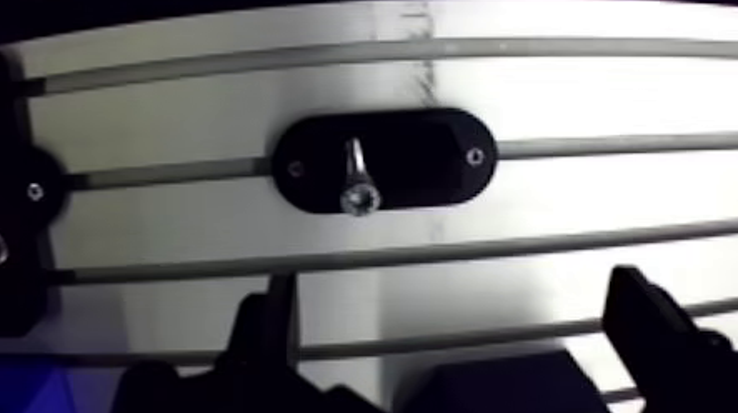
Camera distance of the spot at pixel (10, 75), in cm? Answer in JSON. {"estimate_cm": 27.8}
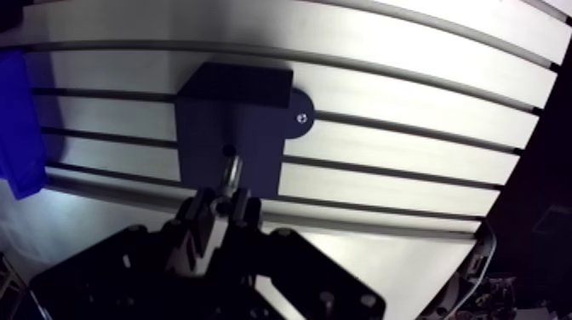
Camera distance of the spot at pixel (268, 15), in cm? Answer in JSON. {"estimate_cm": 22.8}
